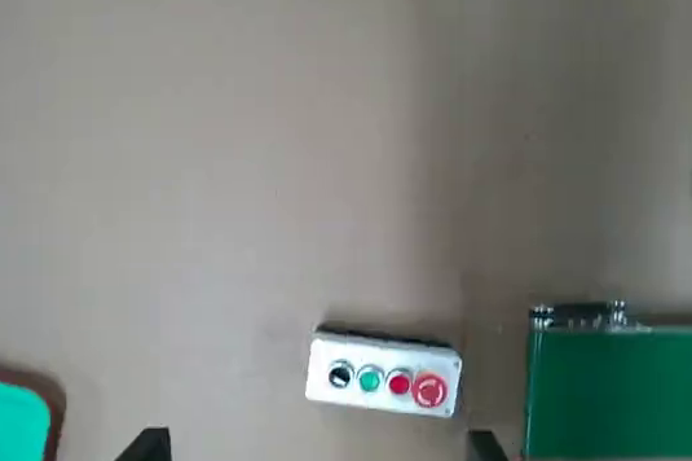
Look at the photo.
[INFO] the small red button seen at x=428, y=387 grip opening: 4 cm
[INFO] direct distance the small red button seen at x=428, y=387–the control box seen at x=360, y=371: 8 cm
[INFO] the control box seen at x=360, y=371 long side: 17 cm
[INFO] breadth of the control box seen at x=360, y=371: 8 cm
